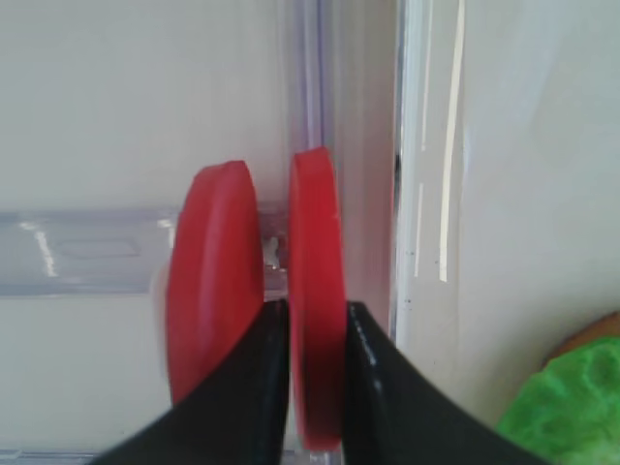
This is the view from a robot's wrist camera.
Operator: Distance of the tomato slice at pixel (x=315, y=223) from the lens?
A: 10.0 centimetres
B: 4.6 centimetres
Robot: A: 10.0 centimetres
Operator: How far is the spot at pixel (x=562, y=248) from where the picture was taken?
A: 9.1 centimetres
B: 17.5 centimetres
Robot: B: 17.5 centimetres
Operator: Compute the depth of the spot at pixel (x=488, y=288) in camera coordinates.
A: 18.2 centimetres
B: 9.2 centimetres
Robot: A: 18.2 centimetres
